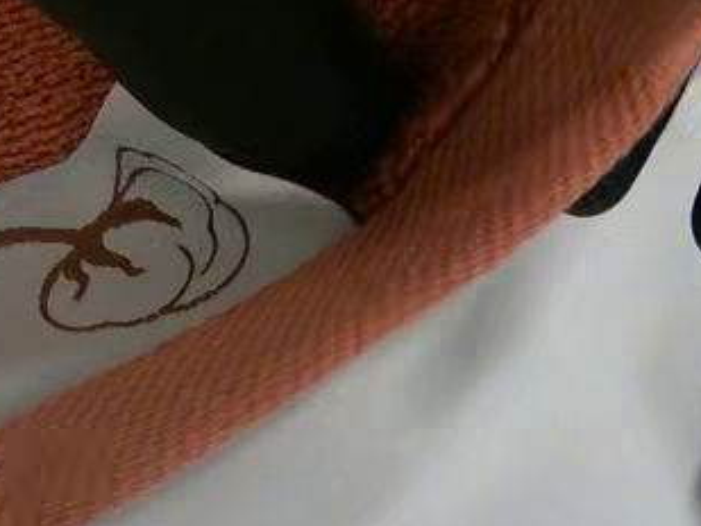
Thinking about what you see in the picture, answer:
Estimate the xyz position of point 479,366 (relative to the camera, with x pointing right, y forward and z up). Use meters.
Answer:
(0.030, 0.204, -0.024)

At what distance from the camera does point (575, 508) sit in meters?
0.206

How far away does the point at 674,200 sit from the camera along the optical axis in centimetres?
26.2

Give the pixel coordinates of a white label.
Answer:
(114, 259)

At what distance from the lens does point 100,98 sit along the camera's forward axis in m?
0.169

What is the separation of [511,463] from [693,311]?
0.087 m

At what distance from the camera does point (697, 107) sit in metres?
0.285

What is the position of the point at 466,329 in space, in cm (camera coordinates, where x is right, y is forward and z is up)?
(2.7, 20.5, -1.5)

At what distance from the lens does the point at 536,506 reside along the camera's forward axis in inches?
7.88

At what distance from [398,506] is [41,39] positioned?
0.111 m

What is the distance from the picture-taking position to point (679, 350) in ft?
0.797

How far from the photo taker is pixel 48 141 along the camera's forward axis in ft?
0.537

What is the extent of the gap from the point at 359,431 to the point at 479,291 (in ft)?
0.161

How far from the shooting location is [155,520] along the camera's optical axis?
157mm
